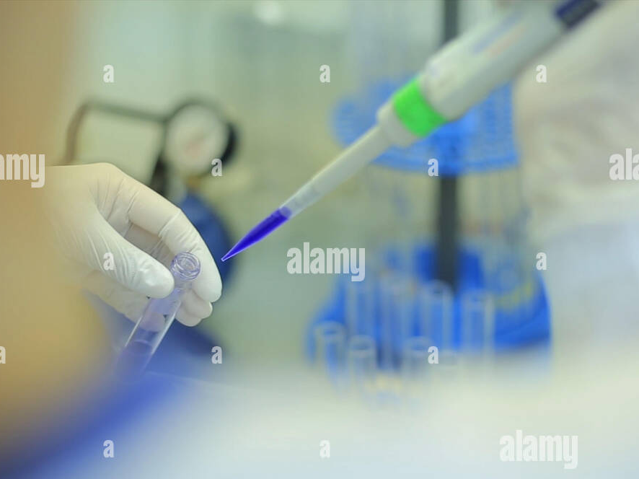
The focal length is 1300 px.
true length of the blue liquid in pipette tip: 0.044 m
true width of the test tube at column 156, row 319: 0.017 m
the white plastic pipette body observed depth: 0.728 m
